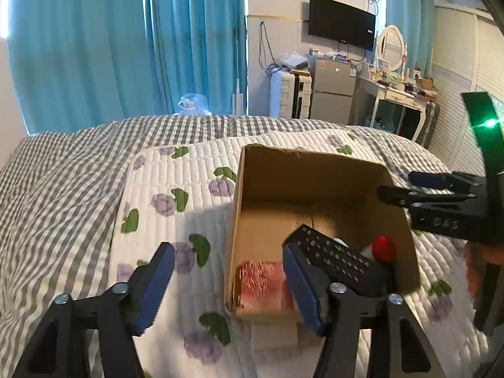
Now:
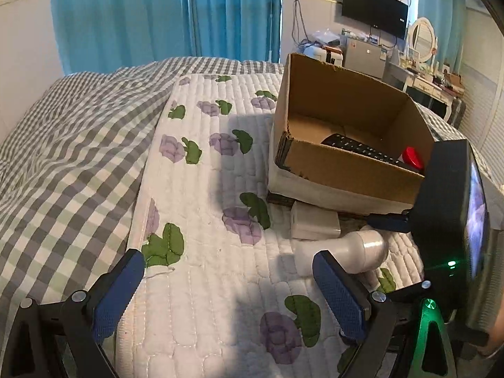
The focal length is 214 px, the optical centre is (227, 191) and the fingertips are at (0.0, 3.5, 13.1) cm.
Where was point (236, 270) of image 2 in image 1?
out of view
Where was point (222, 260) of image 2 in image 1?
out of view
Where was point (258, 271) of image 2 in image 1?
out of view
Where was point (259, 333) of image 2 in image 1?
out of view
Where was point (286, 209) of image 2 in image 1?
[246, 321]
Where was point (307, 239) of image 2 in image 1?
[266, 353]
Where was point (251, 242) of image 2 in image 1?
[213, 361]
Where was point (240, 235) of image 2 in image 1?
[202, 357]
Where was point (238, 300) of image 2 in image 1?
out of view
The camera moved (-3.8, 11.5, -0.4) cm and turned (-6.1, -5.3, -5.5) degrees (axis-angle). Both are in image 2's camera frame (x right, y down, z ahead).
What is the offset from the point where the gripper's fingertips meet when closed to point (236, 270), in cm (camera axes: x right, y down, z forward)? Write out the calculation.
Match in image 1: out of view, so can't triangulate
Depth by eye ≈ 17.1 cm
Right of the camera ≈ 0.8 cm
Down from the camera ≈ 6.6 cm
Offset = (right, down, depth) - fingertips = (0.8, 6.6, 17.1) - (0.0, 3.5, 13.1) = (0.8, 3.1, 4.0) cm
Between the fingers? no
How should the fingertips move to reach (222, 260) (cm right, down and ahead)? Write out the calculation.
Match in image 1: out of view, so can't triangulate
Depth by eye ≈ 16.8 cm
Right of the camera ≈ -0.4 cm
Down from the camera ≈ 5.6 cm
Offset = (right, down, depth) - fingertips = (-0.4, 5.6, 16.8) - (0.0, 3.5, 13.1) = (-0.4, 2.1, 3.7) cm
Between the fingers? no
